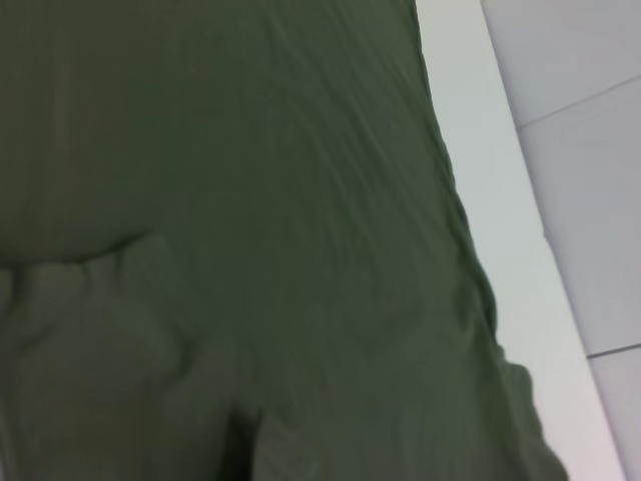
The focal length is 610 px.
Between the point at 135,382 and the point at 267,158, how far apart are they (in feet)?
0.575

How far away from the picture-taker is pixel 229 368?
10.97 inches

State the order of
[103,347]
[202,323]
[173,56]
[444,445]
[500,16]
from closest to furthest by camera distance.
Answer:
[103,347] → [202,323] → [173,56] → [444,445] → [500,16]

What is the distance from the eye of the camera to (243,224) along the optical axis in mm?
326

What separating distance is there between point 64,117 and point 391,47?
16.88 inches

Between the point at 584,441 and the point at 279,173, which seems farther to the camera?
the point at 584,441

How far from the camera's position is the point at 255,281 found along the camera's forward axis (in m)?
0.318

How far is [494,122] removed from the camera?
2.899ft

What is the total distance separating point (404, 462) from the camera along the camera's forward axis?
14.78 inches

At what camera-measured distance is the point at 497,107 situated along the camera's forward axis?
92.8cm

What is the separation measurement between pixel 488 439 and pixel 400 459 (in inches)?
5.40

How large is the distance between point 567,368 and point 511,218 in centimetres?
19.7

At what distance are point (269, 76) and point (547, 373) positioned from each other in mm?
477

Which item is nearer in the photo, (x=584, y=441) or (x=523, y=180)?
(x=584, y=441)

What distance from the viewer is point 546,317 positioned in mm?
762

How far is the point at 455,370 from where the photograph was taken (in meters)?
0.479

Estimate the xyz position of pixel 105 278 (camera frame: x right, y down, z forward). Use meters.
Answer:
(-0.081, 0.013, 0.239)

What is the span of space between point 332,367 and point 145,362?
13.5cm

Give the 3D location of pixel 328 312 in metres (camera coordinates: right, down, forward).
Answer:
(0.008, 0.041, 0.364)

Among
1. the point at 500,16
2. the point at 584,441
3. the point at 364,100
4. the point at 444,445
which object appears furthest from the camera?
the point at 500,16

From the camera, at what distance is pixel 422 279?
48.9cm

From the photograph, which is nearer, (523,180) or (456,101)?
(456,101)

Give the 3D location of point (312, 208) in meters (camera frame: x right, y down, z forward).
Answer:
(-0.001, -0.023, 0.390)
